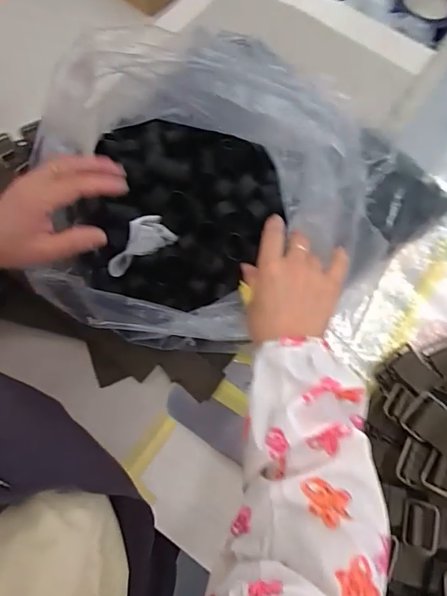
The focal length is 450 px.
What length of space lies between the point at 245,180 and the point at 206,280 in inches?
4.59

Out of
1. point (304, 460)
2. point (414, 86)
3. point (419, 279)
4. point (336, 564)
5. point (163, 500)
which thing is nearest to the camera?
point (336, 564)

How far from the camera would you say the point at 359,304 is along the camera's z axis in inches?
21.46

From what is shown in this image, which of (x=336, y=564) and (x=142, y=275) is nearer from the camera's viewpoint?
(x=336, y=564)

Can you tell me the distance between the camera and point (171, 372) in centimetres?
50.1

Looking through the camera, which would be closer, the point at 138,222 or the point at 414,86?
the point at 138,222

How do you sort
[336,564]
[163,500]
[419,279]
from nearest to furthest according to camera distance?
[336,564], [163,500], [419,279]

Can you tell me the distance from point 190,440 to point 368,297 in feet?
0.89

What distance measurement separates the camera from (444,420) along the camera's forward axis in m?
0.43

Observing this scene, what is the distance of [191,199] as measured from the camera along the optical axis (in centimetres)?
48.1

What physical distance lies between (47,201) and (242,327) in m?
0.20

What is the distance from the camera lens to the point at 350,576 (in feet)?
0.87

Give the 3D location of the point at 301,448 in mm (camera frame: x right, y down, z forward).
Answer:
(53, 103, 304)

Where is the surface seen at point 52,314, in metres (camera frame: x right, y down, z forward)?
(-0.193, 0.019, 0.502)

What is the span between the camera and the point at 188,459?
47.3cm

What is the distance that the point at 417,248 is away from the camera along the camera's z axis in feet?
1.93

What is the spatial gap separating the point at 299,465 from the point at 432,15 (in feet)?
3.05

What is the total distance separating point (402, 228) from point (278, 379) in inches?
11.37

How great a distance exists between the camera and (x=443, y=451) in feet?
1.38

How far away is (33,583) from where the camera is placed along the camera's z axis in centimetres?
19.1

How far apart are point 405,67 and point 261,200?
0.43 metres

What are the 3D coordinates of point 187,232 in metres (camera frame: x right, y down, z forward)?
(-0.039, -0.071, 0.486)

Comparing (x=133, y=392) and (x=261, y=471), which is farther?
(x=133, y=392)
